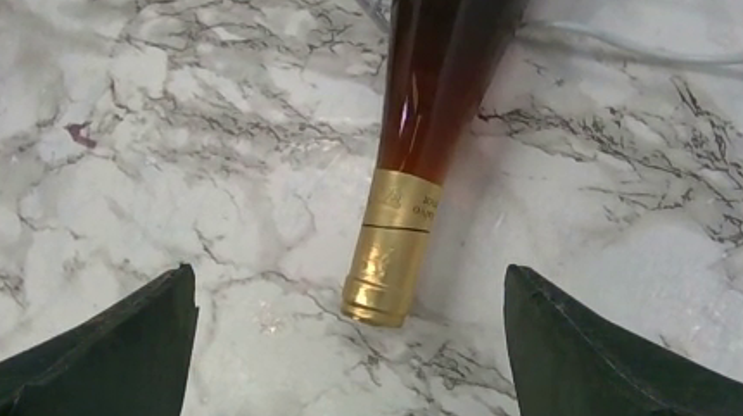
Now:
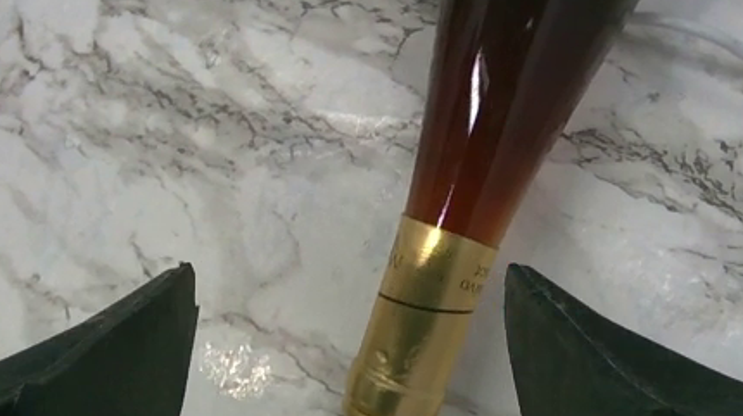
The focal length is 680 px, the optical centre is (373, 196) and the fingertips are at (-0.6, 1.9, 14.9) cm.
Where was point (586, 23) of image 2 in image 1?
[484, 31]
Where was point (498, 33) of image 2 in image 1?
[425, 42]
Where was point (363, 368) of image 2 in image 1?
[353, 275]
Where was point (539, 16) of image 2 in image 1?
[451, 27]
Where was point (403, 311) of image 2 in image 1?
[377, 232]
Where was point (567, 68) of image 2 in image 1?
[474, 59]
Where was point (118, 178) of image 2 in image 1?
[183, 183]
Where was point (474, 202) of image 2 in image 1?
[418, 157]
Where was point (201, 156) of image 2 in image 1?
[242, 160]
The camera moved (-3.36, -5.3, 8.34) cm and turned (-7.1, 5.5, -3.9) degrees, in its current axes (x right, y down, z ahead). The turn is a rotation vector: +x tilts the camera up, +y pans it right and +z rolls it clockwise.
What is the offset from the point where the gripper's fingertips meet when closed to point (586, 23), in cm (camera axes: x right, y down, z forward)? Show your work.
Same point in image 1: (484, 31)
Lens distortion: small
Corrected for the turn = (484, 31) rotated by (7.1, -5.5, 3.9) degrees = (435, -53)
Parallax in x = 435 − 586 = -151 px
Pixels from centre = 435 − 373 = 62 px
Depth = (focal length × move right − pixels from centre × move ahead) / parallax = (680 × (-3.36) − 62 × 8.34) / (-151) = (-2284.8 − 517.08) / (-151) = -2801.88 / (-151) = 18.6 cm
Right of the camera = (x − centre x) × depth / focal length = (586 − 373) × 18.6 / 680 = 5.8 cm
Down from the camera = (y − centre y) × depth / focal length = (23 − 196) × 18.6 / 680 = -4.7 cm
Offset = (right, down, depth) − fingertips = (5.8, -4.7, 18.6) − (-0.6, 1.9, 14.9) = (6.4, -6.6, 3.7) cm
Between the fingers? no
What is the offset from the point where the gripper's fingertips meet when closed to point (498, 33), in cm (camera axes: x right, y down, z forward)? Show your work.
Same point in image 1: (425, 42)
Lens distortion: small
Corrected for the turn = (425, 42) rotated by (7.1, -5.5, 3.9) degrees = (374, -47)
Parallax in x = 374 − 498 = -124 px
Pixels from centre = 374 − 373 = 1 px
Depth = (focal length × move right − pixels from centre × move ahead) / parallax = (680 × (-3.36) − 1 × 8.34) / (-124) = (-2284.8 − 8.34) / (-124) = -2293.14 / (-124) = 18.5 cm
Right of the camera = (x − centre x) × depth / focal length = (498 − 373) × 18.5 / 680 = 3.4 cm
Down from the camera = (y − centre y) × depth / focal length = (33 − 196) × 18.5 / 680 = -4.4 cm
Offset = (right, down, depth) − fingertips = (3.4, -4.4, 18.5) − (-0.6, 1.9, 14.9) = (4.0, -6.3, 3.6) cm
Between the fingers? no
